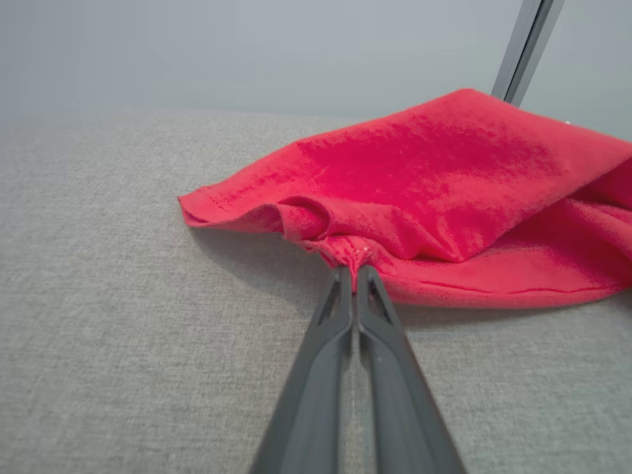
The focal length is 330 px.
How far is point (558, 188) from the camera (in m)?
0.14
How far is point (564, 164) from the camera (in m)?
0.14
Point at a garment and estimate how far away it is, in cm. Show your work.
Location: (507, 209)
Edges: (477, 306), (505, 102)
Apparent size = √((505 - 477)² + (306 - 102)²) = 206 px
Actual size ≈ 9.1 cm
Depth = focal length · actual size / apparent size = 330 · 9.1 / 206 = 14.6 cm
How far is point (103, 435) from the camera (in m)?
0.10
